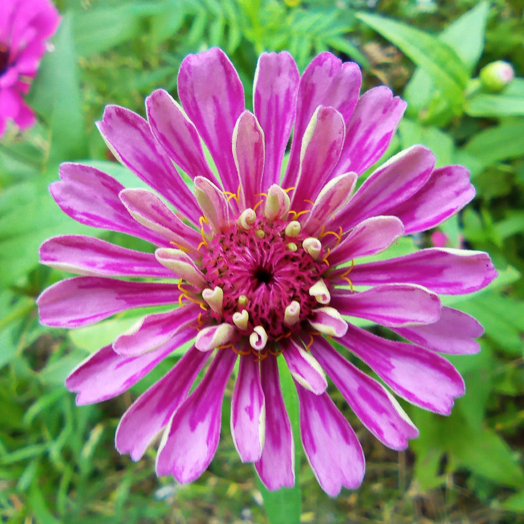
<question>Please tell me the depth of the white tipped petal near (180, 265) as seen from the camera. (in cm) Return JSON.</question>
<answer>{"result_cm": 10.8}</answer>
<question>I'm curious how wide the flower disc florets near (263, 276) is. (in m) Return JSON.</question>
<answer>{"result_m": 0.020}</answer>
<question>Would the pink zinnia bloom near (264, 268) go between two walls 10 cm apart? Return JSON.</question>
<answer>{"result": true}</answer>
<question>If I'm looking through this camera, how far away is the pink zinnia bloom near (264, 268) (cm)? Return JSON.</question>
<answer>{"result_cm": 11.7}</answer>
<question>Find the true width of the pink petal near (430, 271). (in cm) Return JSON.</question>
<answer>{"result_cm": 0.6}</answer>
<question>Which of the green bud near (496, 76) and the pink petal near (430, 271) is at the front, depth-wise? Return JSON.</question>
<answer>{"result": "pink petal"}</answer>
